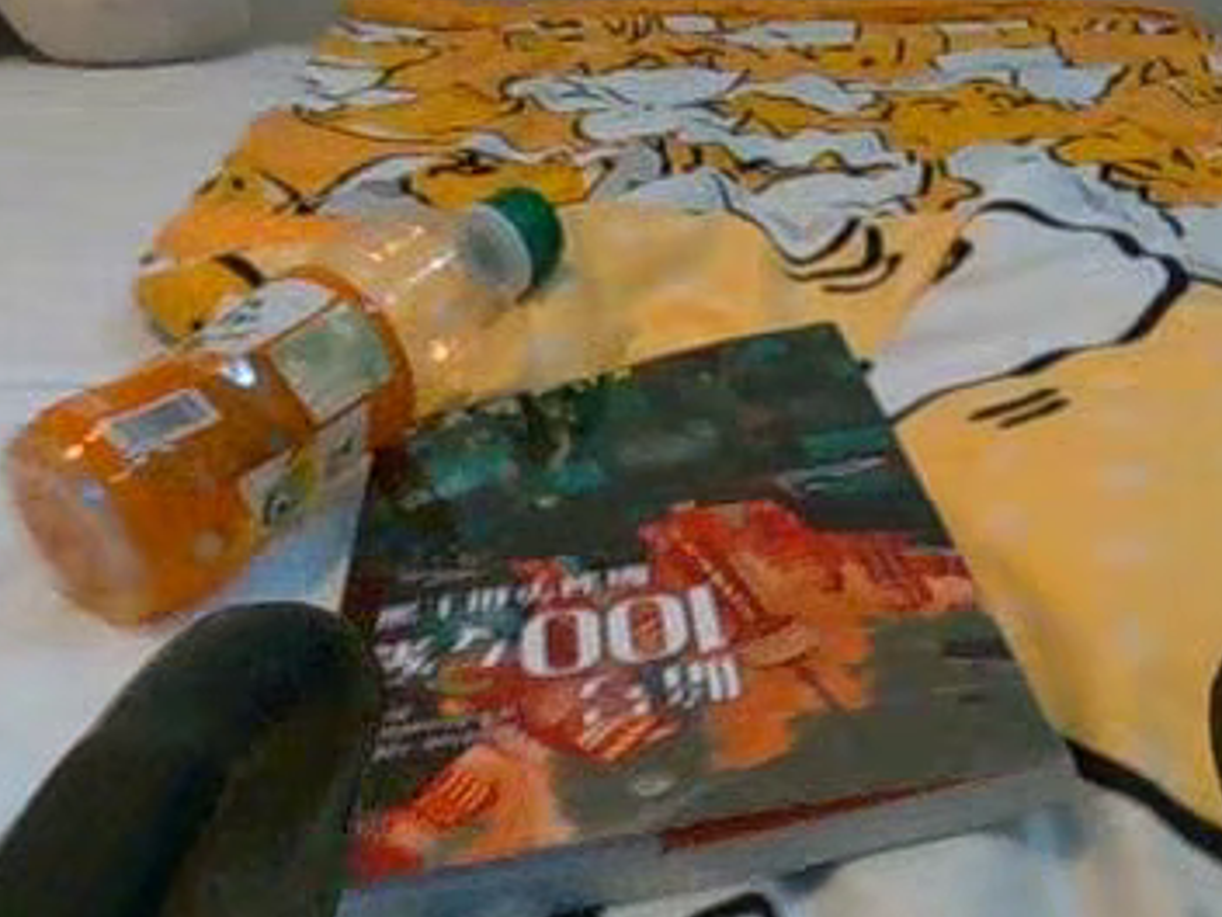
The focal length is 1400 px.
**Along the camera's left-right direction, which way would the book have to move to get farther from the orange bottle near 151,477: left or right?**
right

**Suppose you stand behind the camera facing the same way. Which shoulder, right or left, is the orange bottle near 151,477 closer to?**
left

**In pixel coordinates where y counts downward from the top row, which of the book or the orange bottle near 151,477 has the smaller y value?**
the orange bottle

